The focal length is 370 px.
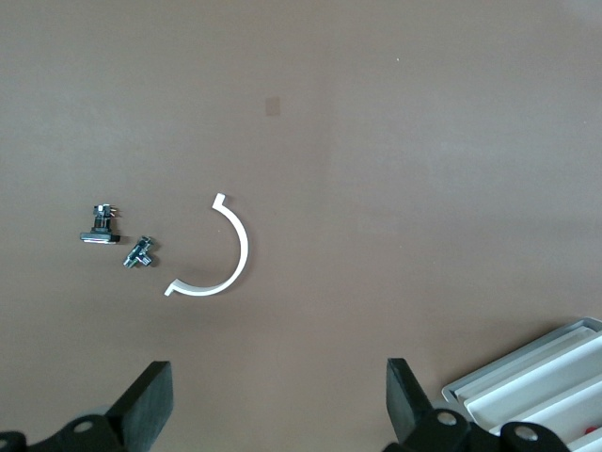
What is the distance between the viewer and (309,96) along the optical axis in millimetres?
585

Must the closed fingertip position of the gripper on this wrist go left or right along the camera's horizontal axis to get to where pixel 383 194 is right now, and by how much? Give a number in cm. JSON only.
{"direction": "right", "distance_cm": 14.1}

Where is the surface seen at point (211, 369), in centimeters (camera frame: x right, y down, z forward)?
(-16.3, 24.5, 63.8)

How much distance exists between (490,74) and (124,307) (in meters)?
0.720

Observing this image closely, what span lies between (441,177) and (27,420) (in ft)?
2.762

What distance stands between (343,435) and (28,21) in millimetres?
869

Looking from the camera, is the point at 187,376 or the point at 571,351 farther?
the point at 187,376

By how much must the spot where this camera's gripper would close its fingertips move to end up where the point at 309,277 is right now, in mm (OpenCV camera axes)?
(20, 18, 454)

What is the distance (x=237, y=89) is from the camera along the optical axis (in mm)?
586

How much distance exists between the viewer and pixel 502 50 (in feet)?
1.881

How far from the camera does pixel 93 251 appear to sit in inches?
24.35

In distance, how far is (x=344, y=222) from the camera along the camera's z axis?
608 mm

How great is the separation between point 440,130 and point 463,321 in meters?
0.324

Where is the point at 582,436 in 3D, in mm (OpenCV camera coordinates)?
(361, 267, 471)

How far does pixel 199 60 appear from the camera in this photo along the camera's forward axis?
0.582 m

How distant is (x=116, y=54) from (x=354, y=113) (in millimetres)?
396

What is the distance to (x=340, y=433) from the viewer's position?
0.648 metres

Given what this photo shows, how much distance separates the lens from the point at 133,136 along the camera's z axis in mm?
597

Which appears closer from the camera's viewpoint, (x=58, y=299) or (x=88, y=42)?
(x=88, y=42)

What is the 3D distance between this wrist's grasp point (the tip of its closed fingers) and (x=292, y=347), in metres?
0.489

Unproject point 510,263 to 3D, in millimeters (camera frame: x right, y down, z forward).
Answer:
(348, 56, 610)

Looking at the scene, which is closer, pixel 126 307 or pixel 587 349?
pixel 587 349

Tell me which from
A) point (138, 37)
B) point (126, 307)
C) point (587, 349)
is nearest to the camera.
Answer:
point (587, 349)

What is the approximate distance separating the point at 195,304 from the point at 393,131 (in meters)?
0.441

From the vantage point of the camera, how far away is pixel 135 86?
588 millimetres

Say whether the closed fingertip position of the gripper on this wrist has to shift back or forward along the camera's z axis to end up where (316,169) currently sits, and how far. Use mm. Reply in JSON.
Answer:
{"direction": "forward", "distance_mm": 434}

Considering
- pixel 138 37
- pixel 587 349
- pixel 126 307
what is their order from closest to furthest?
pixel 587 349
pixel 138 37
pixel 126 307
